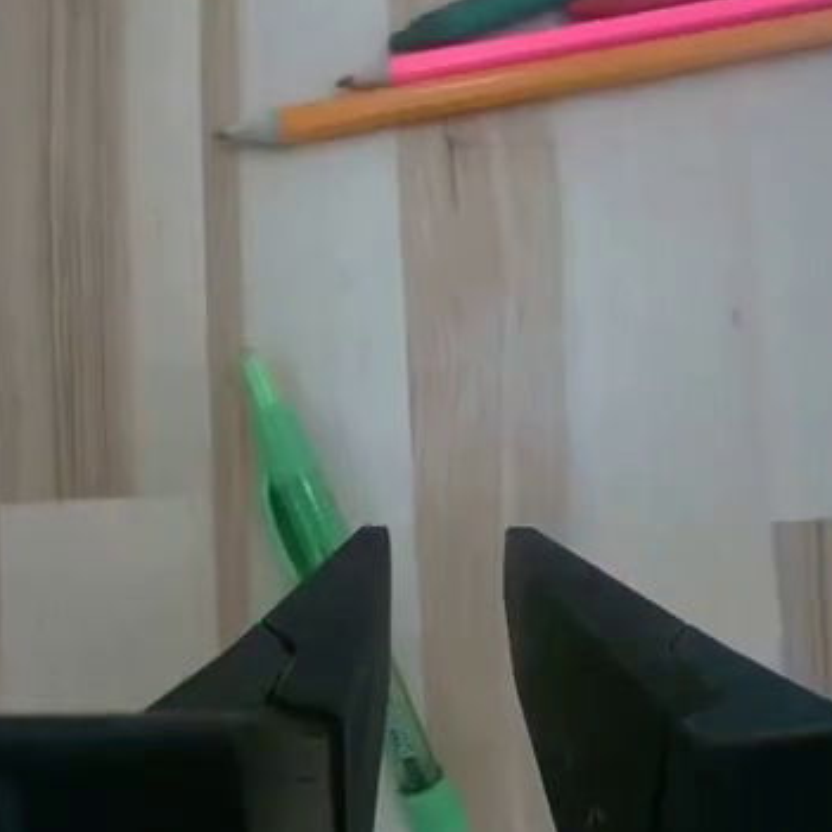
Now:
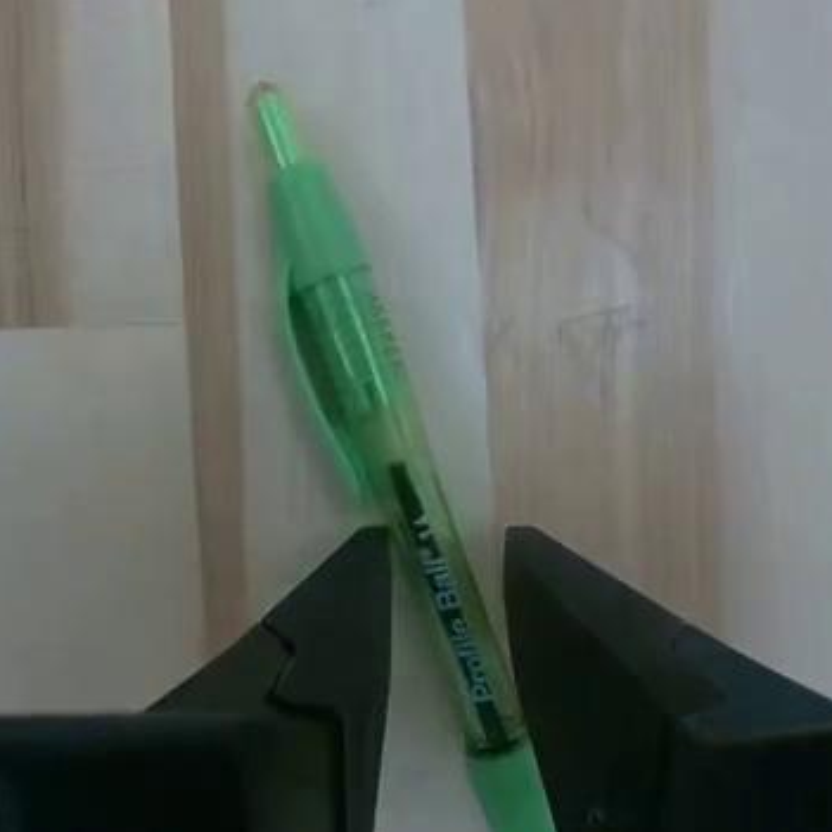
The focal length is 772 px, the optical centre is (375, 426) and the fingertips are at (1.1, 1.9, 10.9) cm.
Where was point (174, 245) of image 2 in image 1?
[207, 443]
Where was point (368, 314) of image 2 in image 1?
[323, 500]
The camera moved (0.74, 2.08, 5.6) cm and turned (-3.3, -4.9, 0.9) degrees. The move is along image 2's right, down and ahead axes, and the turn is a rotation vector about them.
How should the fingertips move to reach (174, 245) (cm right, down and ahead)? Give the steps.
In image 1: (207, 443)
Lens distortion: small
Corrected for the turn = (207, 443) rotated by (3.3, 4.9, -0.9) degrees = (275, 401)
Disparity in y = 401 - 245 = 156 px
Pixels from centre = 401 - 426 = -25 px
Depth = (focal length · move down - pixels from centre · move ahead) / disparity = (772 · 2.08 - (-25) · 5.6) / 156 = (1605.76 - (-140)) / 156 = 1745.76 / 156 = 11.2 cm
Right of the camera = (x - centre x) · depth / focal length = (174 - 375) · 11.2 / 772 = -2.9 cm
Down from the camera = (y - centre y) · depth / focal length = (245 - 426) · 11.2 / 772 = -2.6 cm
From the fingertips = (right, down, depth) - fingertips = (-2.9, -2.6, 11.2) - (1.1, 1.9, 10.9) = (-4.0, -4.5, 0.3) cm
Is that point where the fingertips would close? no
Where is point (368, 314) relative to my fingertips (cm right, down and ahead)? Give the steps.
In image 1: (323, 500)
Lens distortion: small
Corrected for the turn = (323, 500) rotated by (3.3, 4.9, -0.9) degrees = (390, 455)
Disparity in y = 455 - 314 = 141 px
Pixels from centre = 455 - 426 = 29 px
Depth = (focal length · move down - pixels from centre · move ahead) / disparity = (772 · 2.08 - 29 · 5.6) / 141 = (1605.76 - 162.4) / 141 = 1443.36 / 141 = 10.2 cm
Right of the camera = (x - centre x) · depth / focal length = (368 - 375) · 10.2 / 772 = -0.1 cm
Down from the camera = (y - centre y) · depth / focal length = (314 - 426) · 10.2 / 772 = -1.5 cm
From the fingertips = (right, down, depth) - fingertips = (-0.1, -1.5, 10.2) - (1.1, 1.9, 10.9) = (-1.2, -3.4, -0.7) cm
Is that point where the fingertips would close? no
